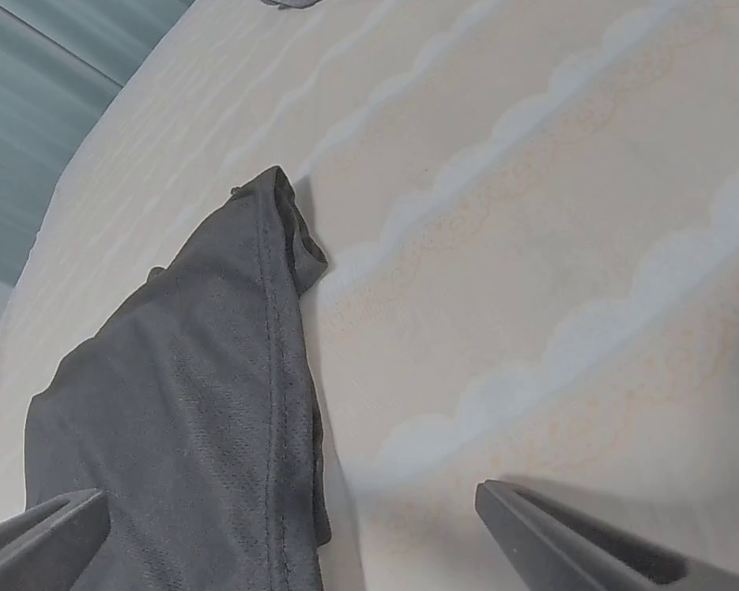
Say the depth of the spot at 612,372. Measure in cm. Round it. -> Approximately 10 centimetres.
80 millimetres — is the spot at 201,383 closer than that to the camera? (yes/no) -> No.
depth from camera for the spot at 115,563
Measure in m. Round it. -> The depth is 0.14 metres.
